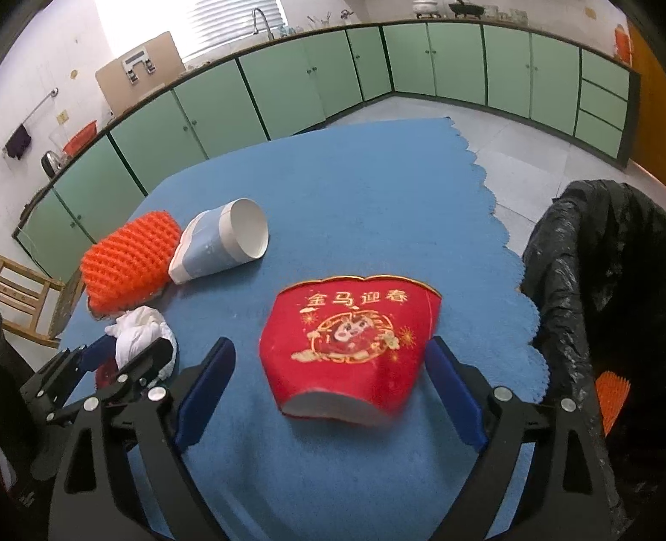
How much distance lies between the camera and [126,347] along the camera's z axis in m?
0.131

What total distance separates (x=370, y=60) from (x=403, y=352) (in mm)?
2346

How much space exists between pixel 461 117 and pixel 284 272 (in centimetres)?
188.2

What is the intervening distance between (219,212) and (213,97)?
149.2 cm

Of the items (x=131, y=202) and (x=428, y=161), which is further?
(x=131, y=202)

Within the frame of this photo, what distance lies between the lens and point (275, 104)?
1426mm

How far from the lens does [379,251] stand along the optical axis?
181 millimetres

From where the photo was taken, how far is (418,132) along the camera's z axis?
0.289m

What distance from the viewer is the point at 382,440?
0.105 meters

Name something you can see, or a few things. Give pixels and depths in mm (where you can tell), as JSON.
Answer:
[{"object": "black trash bag", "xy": [594, 283]}, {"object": "flattened red paper cup", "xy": [351, 338], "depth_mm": 99}]

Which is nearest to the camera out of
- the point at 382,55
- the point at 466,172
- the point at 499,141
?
the point at 466,172

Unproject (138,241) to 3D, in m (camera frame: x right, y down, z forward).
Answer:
(-0.169, -0.026, 0.181)

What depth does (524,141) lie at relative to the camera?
1120mm

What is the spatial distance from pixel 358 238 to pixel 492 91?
6.585 ft

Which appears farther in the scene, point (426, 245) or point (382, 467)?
point (426, 245)

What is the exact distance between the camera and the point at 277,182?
286 mm

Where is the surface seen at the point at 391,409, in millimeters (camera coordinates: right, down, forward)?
(23, 54, 89)

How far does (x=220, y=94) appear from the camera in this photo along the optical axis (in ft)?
3.854
